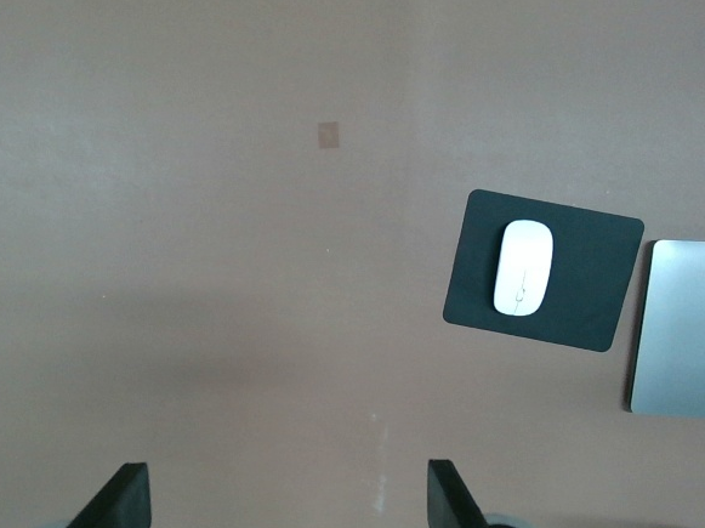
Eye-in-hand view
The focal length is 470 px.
<question>How big is the mouse at x=528, y=240 along its longest side?</question>
<answer>roughly 11.3 cm</answer>
<question>Judging by the image, how wide do you think the mouse at x=528, y=240 is?</question>
<answer>roughly 5.7 cm</answer>
<question>The mouse at x=528, y=240 — depth?</question>
<answer>roughly 54.0 cm</answer>
